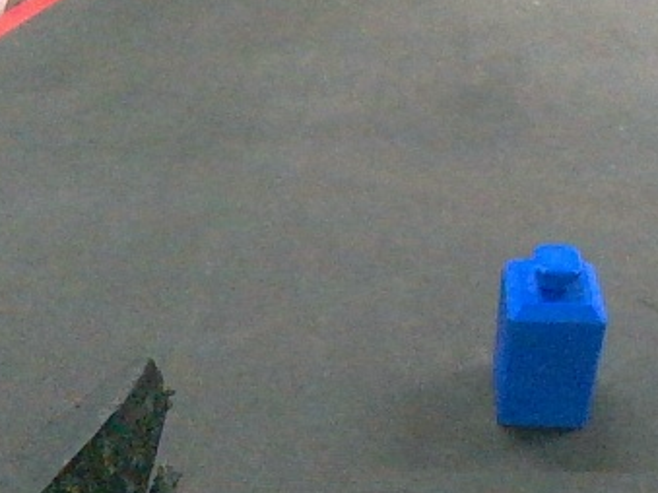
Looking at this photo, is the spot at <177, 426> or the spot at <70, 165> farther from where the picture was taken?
spot at <70, 165>
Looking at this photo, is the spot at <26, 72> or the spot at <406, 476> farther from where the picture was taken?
spot at <26, 72>
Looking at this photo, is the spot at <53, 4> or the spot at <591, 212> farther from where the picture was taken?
spot at <53, 4>
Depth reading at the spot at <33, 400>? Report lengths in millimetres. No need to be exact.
424
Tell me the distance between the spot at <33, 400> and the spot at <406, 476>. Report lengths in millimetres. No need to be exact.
195
